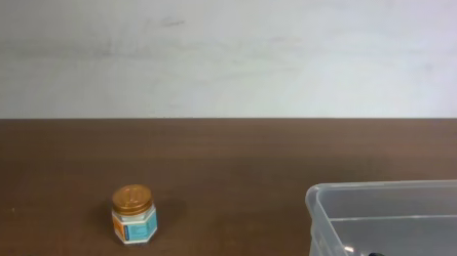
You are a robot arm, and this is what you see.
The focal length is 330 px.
(1) To drag the container at 451,226 away from the centre of the photo, which way should it be pulled, left or right?
[A] left [B] right
Solution: [B]
(2) Rotating the image by a half turn, which half holds the container at 451,226, right or left?
[A] left [B] right
Solution: [A]
